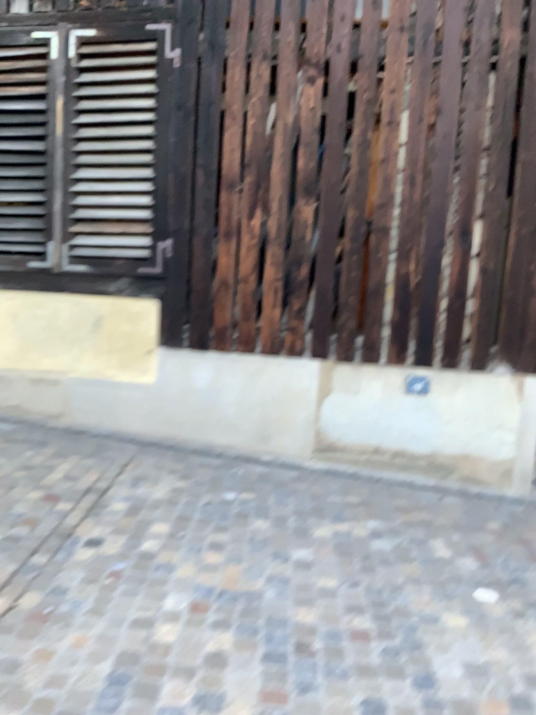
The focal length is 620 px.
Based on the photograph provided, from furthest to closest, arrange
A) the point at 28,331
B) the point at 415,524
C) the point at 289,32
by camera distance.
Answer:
the point at 28,331 > the point at 289,32 > the point at 415,524

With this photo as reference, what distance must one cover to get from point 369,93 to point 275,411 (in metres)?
2.22

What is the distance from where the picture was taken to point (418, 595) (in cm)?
270

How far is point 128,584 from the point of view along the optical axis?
2.57 meters

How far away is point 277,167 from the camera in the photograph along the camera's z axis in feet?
13.5

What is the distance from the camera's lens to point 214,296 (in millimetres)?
4261

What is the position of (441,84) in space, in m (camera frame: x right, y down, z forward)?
(1.10, -1.73, 3.91)

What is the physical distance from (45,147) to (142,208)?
83cm

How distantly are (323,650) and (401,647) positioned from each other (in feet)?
0.98

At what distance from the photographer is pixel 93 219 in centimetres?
434

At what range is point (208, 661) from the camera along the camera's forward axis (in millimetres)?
2143

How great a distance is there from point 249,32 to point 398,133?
3.94 ft

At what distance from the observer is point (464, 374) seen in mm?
4091

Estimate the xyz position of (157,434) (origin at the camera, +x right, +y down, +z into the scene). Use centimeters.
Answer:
(-80, 56, 445)

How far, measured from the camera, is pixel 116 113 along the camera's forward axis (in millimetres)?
4229

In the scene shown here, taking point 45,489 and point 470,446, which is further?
point 470,446

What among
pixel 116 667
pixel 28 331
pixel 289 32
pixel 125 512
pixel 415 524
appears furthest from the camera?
pixel 28 331

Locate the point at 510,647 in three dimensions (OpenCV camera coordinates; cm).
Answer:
(93, 111, 238)

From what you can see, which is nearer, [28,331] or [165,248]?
[165,248]

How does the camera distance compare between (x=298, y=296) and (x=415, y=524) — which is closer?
(x=415, y=524)

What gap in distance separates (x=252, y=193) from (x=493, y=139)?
1.58 m

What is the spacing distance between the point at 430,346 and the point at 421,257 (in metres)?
0.59

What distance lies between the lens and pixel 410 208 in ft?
13.2
